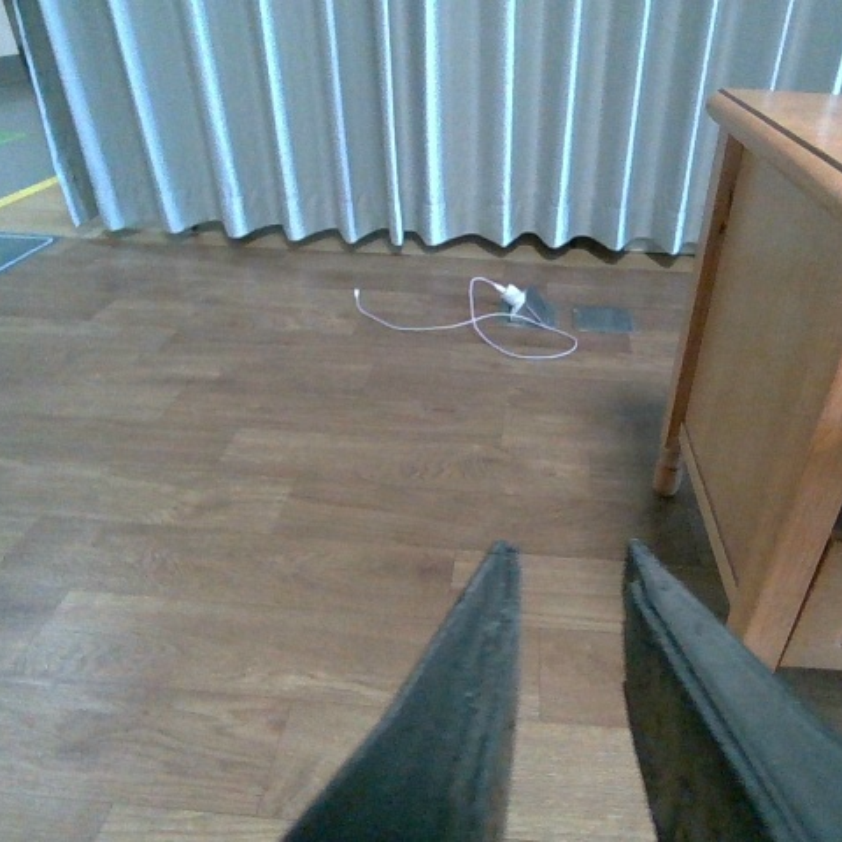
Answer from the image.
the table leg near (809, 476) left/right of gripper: Right.
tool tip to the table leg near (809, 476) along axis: 0.322 meters.
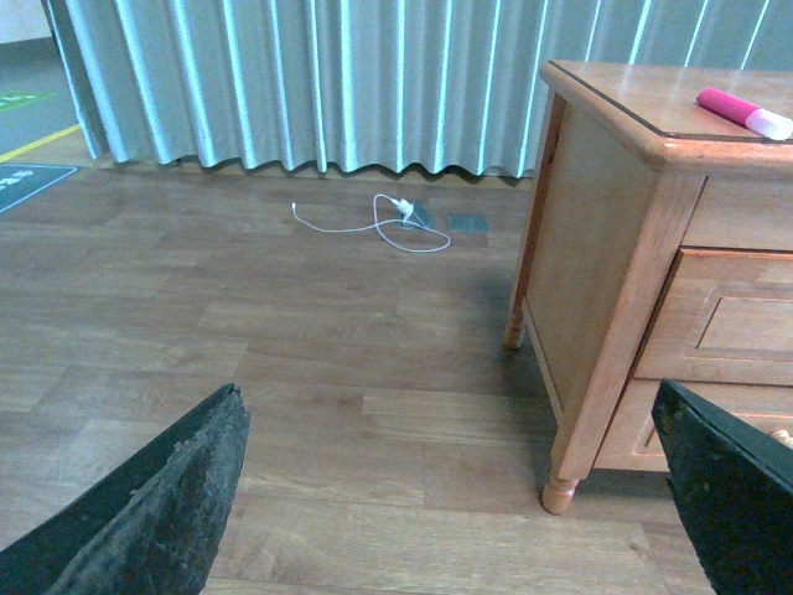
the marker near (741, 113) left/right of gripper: Right.
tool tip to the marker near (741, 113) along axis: 0.346 meters.
